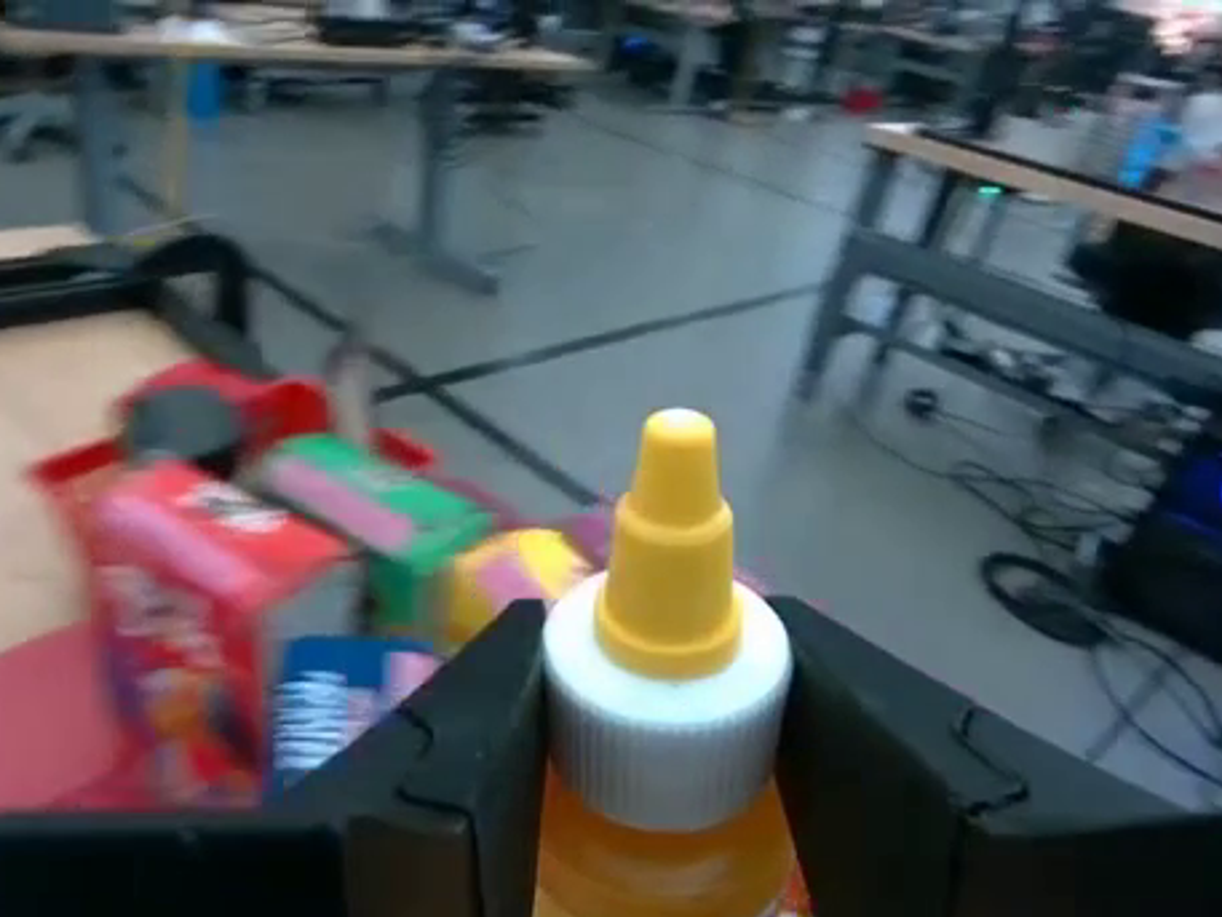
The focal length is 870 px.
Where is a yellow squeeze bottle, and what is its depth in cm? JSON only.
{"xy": [664, 851], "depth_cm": 8.7}
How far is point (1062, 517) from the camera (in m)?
2.406
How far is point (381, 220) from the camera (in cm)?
349.4
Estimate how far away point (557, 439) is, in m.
2.284
